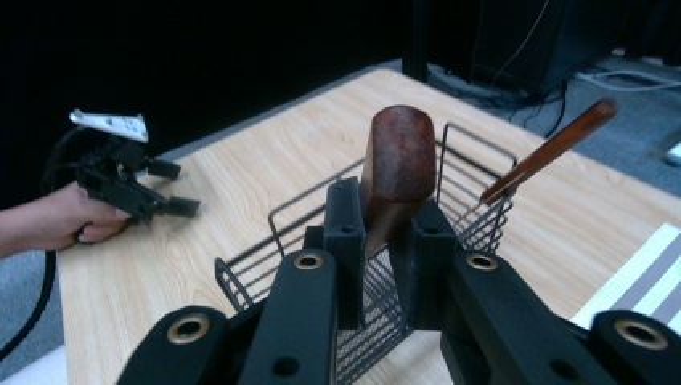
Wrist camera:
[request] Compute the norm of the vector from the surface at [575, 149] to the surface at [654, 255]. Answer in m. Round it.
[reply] Around 1.18 m.
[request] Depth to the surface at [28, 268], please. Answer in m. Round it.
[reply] Around 1.27 m.
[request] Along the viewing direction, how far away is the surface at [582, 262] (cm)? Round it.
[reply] Around 34 cm.
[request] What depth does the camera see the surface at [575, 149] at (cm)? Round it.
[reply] Around 132 cm.
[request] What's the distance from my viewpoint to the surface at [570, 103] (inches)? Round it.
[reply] Around 60 in.
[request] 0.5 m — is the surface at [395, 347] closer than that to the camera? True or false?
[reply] True.
